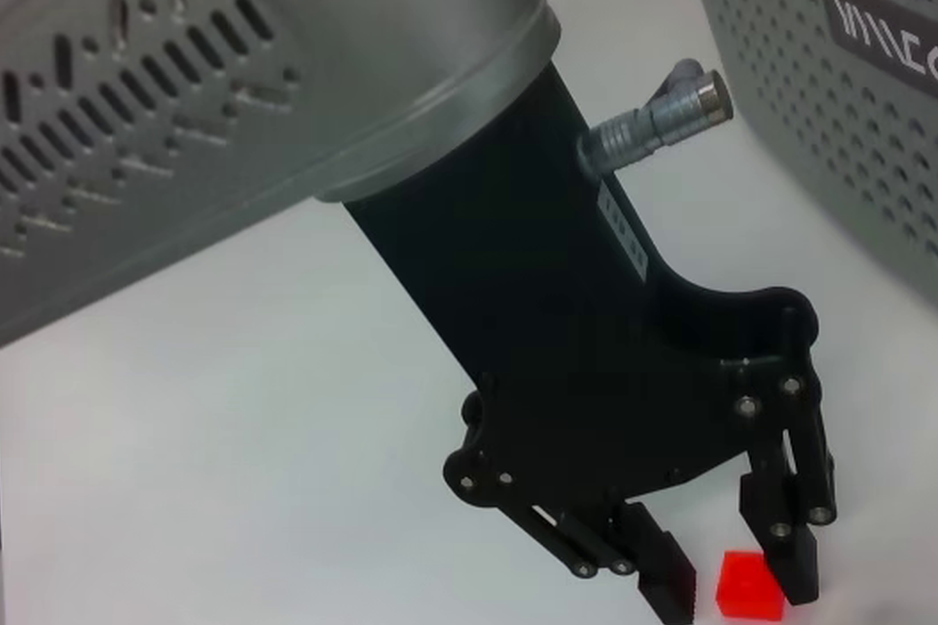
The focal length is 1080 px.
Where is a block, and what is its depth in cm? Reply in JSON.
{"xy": [750, 590], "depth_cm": 28.5}
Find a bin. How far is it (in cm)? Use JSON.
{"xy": [880, 116], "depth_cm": 27.8}
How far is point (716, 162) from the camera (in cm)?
40.9
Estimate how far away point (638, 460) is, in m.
0.21
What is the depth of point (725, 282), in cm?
36.9
